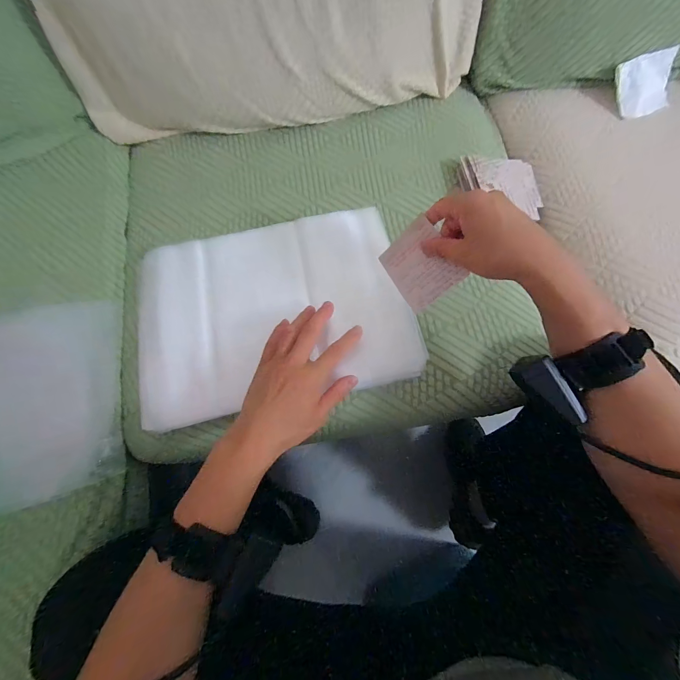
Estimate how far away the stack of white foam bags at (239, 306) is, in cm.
42.6
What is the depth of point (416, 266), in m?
0.372
